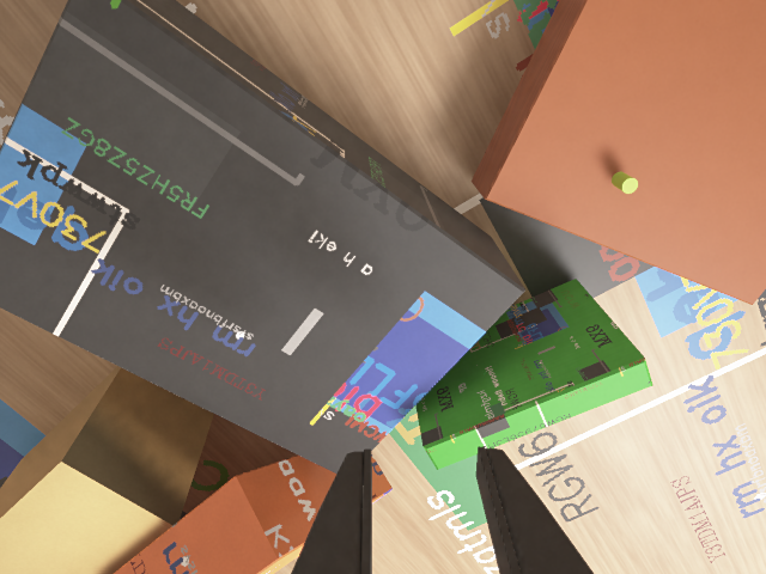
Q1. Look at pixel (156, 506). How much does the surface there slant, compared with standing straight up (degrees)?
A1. 0

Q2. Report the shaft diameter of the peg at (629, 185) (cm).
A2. 0.4

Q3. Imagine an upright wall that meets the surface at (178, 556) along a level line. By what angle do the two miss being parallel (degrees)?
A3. 47

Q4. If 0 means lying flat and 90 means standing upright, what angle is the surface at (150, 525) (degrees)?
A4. 0

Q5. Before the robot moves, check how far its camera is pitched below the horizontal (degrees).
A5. 63

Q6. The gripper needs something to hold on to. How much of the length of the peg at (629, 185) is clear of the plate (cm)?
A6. 0.7

